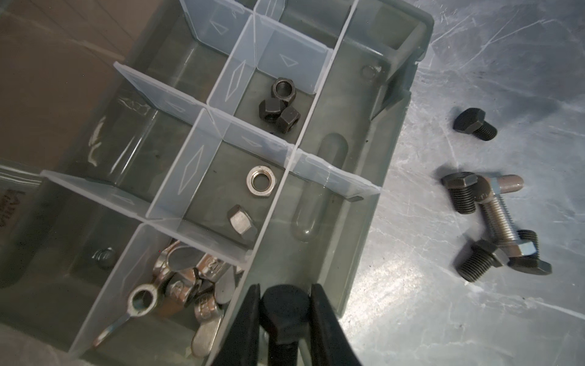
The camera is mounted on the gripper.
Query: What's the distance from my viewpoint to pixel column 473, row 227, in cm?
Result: 19.5 cm
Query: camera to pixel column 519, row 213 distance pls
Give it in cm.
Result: 20.1 cm
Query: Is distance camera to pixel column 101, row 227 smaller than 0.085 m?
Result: no
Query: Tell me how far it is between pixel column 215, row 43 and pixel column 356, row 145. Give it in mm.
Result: 159 mm
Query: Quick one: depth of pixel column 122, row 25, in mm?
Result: 194 mm
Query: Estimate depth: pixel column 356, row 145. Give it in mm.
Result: 195 mm
